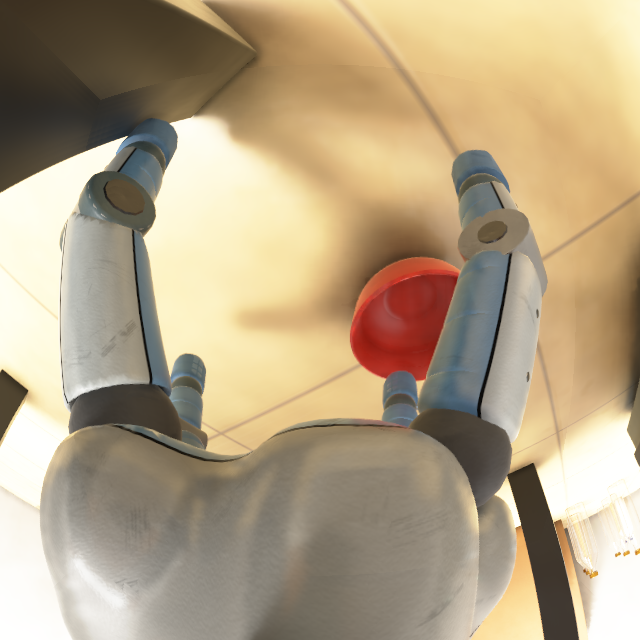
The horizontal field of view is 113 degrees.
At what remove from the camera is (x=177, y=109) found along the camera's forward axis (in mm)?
118

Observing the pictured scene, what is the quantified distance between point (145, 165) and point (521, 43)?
0.21m

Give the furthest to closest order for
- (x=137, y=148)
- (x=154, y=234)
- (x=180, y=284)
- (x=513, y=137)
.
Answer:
(x=180, y=284) → (x=154, y=234) → (x=513, y=137) → (x=137, y=148)

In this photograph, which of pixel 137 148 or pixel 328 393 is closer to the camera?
pixel 137 148

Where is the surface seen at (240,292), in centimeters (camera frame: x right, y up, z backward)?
(-5.8, 2.0, -23.0)

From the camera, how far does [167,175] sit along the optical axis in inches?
6.83

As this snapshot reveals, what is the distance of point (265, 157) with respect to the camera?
0.17 m

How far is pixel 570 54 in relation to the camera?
0.11 meters

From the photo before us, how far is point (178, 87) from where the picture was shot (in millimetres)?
95

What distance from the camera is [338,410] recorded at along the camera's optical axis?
0.32 m

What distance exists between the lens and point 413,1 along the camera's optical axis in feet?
0.36

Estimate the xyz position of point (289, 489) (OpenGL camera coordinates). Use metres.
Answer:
(-0.003, -0.017, -0.030)

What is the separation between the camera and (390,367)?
0.23 metres

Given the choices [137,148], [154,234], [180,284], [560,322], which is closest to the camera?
[137,148]

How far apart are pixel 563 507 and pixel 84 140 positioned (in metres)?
1.35

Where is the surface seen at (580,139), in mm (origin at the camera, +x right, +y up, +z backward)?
(177, 122, -146)

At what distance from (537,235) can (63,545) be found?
0.894ft

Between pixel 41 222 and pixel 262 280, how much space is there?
0.19m

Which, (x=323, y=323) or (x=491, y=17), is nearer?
(x=491, y=17)

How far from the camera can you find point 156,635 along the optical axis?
24mm

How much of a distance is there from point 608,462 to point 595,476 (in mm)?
94

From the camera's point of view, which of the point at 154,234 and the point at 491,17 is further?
the point at 154,234

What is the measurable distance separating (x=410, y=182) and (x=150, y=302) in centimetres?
16.7
